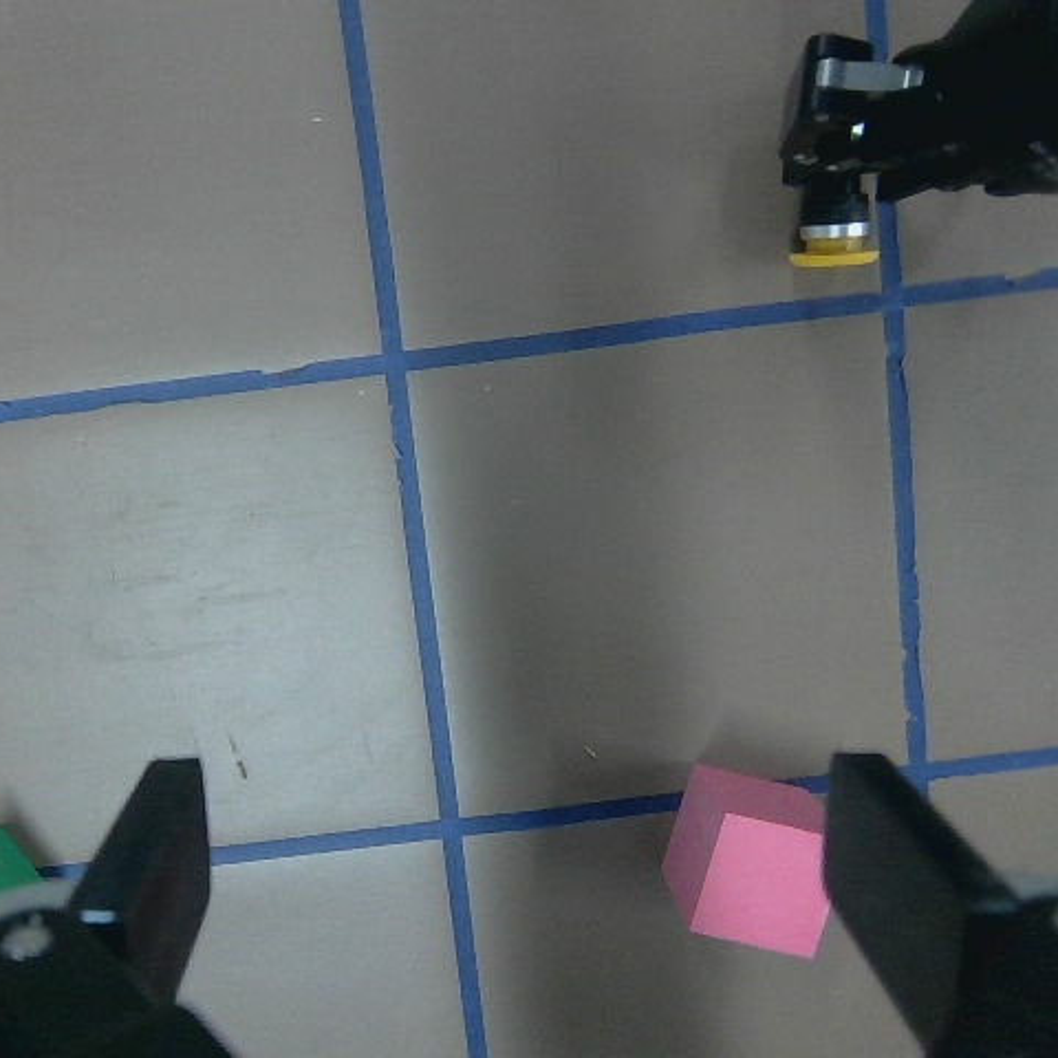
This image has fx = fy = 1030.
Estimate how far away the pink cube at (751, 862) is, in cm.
48.6
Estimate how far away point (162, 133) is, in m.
0.478
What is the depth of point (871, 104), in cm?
36.9
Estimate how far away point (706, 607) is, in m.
0.509
